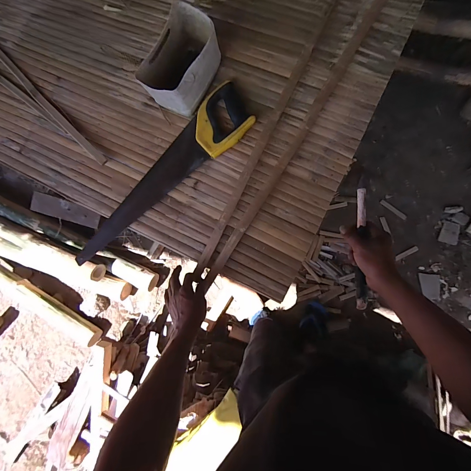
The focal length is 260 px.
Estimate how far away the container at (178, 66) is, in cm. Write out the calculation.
Endpoints: (207, 15), (158, 104)
Physical size ≈ 24.9 cm
Apparent size = √((207 - 158)² + (104 - 15)²) = 102 px
Distance from the camera = focal length · physical size / apparent size = 260 · 24.9 / 102 = 63.5 cm
